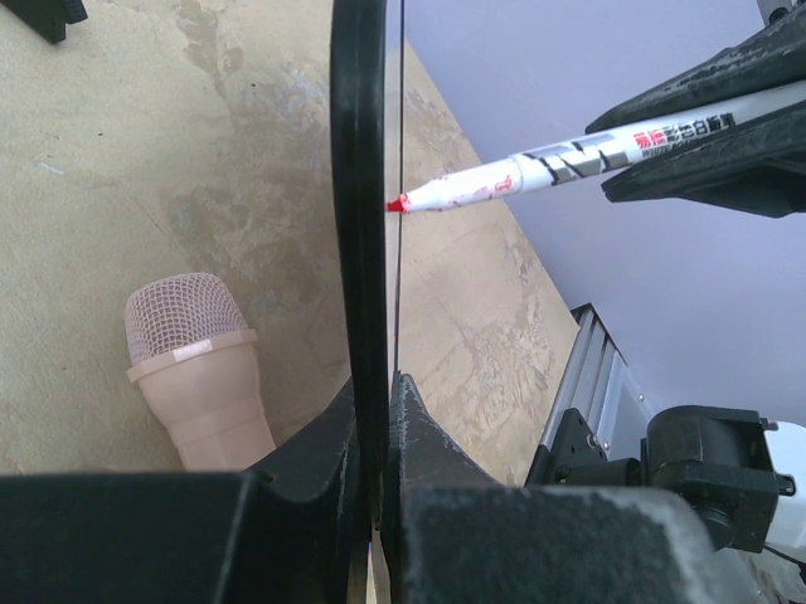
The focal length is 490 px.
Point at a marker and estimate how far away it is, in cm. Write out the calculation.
Position in the image: (620, 147)
Opposite edges: (593, 133), (603, 172)
Apparent size = sqrt((603 - 593)^2 + (172 - 133)^2) = 40 px
True size: about 1.0 cm
Depth = focal length * true size / apparent size = 490 * 1.0 / 40 = 12.2 cm
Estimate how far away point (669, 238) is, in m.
0.55
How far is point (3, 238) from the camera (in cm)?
18.6
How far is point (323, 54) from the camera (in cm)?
39.7
